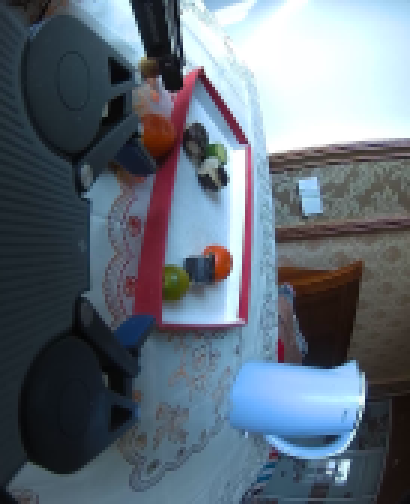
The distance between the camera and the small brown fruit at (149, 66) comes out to 20.0 cm.
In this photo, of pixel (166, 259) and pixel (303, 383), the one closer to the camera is pixel (166, 259).
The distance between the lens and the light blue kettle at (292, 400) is 30.6 cm.
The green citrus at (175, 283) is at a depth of 19.9 cm.
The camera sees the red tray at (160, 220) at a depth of 19.4 cm.
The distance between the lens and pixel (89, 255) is 15.7 cm.
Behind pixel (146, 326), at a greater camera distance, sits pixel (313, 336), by 131.6 cm.
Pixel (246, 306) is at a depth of 33.0 cm.
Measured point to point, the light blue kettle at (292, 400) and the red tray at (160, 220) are 34.5 cm apart.
